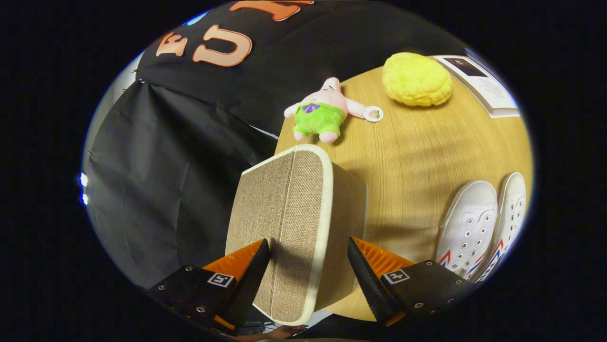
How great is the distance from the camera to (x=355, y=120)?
1.223 feet

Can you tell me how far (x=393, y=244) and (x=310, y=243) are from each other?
172 millimetres

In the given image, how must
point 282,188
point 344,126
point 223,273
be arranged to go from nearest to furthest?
point 223,273
point 282,188
point 344,126

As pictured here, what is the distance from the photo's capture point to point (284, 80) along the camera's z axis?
602 mm

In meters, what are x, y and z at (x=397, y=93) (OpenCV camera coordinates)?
(0.172, -0.186, 0.222)

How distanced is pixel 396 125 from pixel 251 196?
0.328 meters

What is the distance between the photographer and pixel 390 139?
283mm

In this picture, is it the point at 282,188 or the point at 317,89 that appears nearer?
the point at 282,188

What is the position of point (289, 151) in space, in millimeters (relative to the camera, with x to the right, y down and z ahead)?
(-24, -39, 204)

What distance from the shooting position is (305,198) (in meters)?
0.151

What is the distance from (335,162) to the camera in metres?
0.378

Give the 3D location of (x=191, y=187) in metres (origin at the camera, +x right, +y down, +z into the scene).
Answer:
(-0.622, 0.064, 0.658)

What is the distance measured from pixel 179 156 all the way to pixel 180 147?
0.195 ft

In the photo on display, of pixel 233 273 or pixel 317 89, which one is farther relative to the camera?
pixel 317 89

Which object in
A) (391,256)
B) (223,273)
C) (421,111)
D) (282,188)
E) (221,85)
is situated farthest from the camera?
(221,85)

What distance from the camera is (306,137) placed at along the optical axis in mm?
402

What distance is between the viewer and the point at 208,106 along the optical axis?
70.7cm

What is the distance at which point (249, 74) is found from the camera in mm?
565

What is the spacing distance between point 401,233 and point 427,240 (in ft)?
0.168

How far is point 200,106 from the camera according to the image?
67.3cm

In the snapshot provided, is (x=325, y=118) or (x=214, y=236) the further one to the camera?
(x=214, y=236)

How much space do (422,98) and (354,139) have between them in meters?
0.202

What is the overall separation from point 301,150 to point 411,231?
0.723 feet
